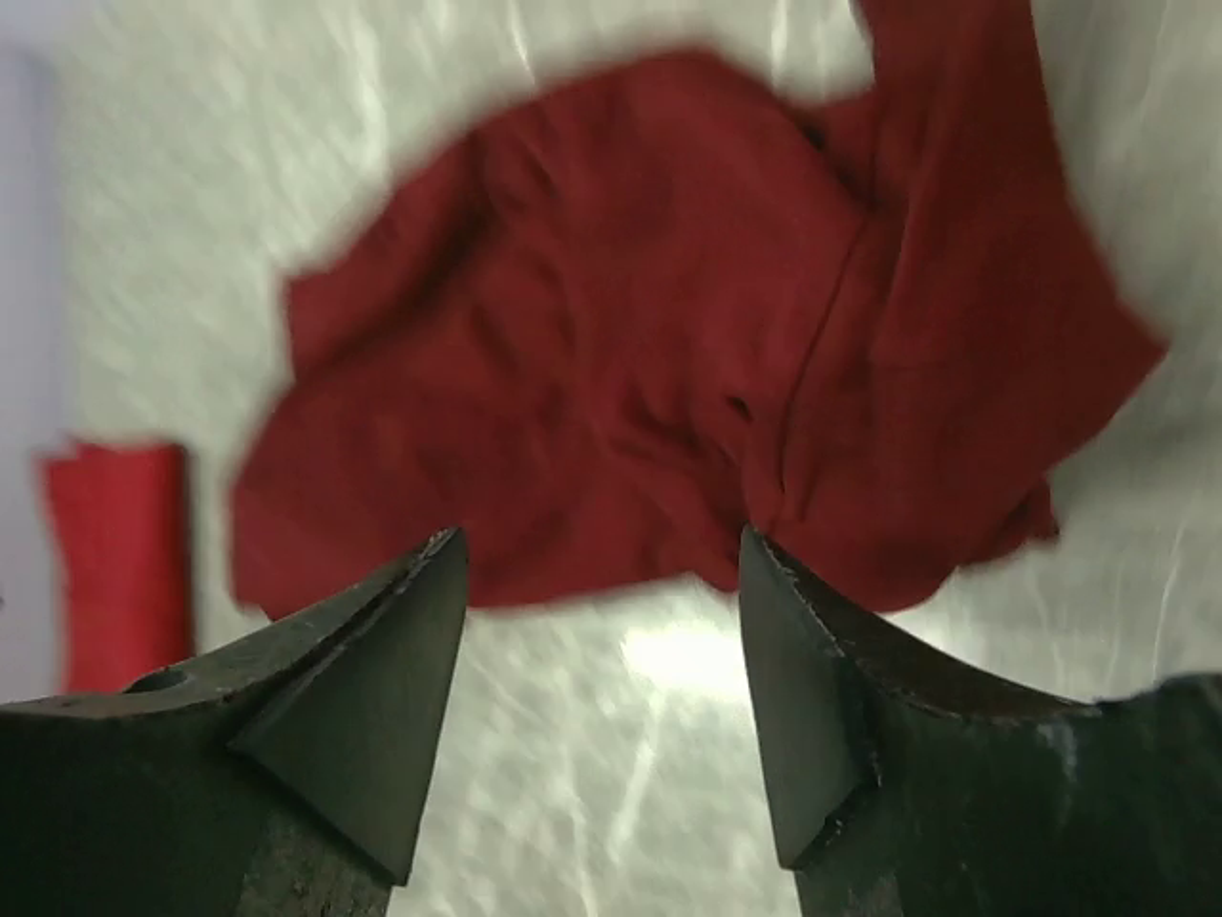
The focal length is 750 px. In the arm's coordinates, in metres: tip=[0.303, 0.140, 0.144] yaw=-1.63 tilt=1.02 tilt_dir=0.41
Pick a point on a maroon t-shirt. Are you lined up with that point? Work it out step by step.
Maroon t-shirt: pixel (669, 363)
Spot straight below the gripper: (812, 512)
Offset right in the picture ~ -0.061 m
Offset up in the picture ~ 0.050 m
Picture right, in the arm's axes = (cos(yaw), sin(yaw)) = (cos(-1.63), sin(-1.63)) = (-0.059, -0.998)
Picture up, in the arm's axes = (-sin(yaw), cos(yaw)) = (0.998, -0.059)
Move = offset right * picture right + offset up * picture up = -0.061 * (-0.059, -0.998) + 0.050 * (0.998, -0.059) = (0.053, 0.058) m
New position = tip + move = (0.303, 0.140) + (0.053, 0.058) = (0.356, 0.198) m
Length of the move = sqrt(0.053**2 + 0.058**2) = 0.079 m
Lined up (within 0.02 m)? 0.079 >= 0.02, so no
